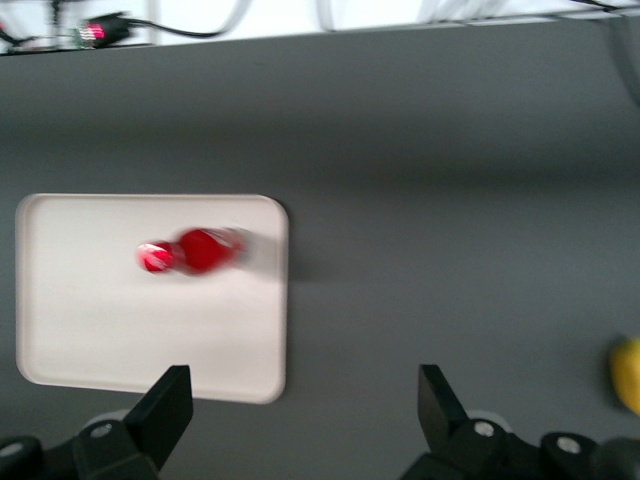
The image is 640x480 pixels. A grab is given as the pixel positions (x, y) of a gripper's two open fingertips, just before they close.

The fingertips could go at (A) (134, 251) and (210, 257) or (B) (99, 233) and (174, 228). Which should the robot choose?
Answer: A

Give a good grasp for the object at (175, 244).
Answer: [[170, 219], [182, 290]]

